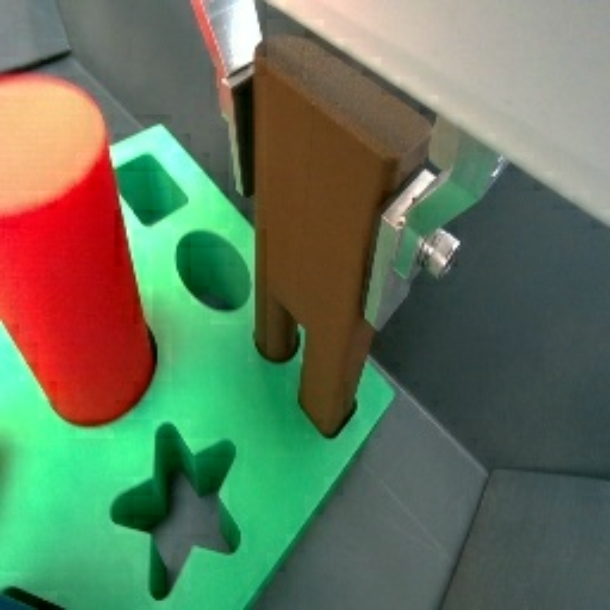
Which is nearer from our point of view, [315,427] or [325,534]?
[315,427]

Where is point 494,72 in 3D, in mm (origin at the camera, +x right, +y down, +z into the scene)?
(34, -31, 65)

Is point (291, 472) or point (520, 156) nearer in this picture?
point (520, 156)

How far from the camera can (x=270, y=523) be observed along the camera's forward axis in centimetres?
17.1

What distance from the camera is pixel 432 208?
4.13 inches

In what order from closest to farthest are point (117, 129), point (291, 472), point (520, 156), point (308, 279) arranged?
point (520, 156), point (308, 279), point (291, 472), point (117, 129)

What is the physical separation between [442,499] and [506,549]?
4.0 cm

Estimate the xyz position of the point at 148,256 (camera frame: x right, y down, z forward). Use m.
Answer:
(-0.091, -0.022, 0.227)

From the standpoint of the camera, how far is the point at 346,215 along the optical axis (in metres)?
0.121

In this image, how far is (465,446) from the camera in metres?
0.256

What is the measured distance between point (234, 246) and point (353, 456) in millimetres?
122

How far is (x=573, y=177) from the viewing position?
63 millimetres

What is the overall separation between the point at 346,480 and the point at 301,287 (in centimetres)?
12.2

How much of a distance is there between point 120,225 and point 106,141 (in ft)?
0.079

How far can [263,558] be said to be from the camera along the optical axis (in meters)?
0.162

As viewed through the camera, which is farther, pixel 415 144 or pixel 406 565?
pixel 406 565

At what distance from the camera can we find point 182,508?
0.675 feet

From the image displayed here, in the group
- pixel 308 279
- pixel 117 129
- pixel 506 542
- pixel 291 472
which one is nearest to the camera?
pixel 308 279

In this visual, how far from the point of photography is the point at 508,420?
234 mm

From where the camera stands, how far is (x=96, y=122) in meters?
0.123

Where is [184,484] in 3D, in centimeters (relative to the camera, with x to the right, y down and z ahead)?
(-6.5, 7.7, 21.1)

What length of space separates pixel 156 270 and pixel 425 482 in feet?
0.651

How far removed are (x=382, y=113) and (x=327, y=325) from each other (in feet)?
0.216
